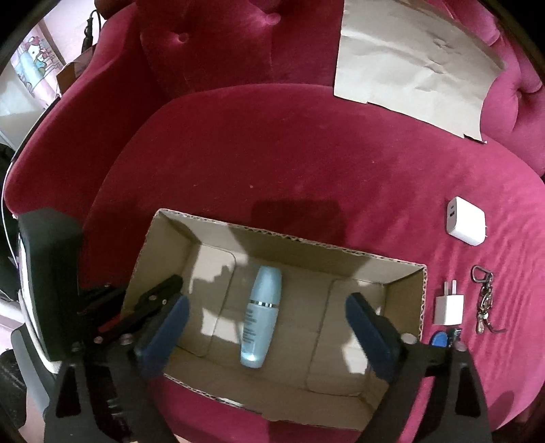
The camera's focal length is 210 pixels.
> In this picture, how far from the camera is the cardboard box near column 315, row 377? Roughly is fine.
15 centimeters
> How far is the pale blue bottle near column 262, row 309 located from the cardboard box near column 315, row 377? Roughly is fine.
8 centimeters
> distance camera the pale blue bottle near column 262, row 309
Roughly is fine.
16 centimeters
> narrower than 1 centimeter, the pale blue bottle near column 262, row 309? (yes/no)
no
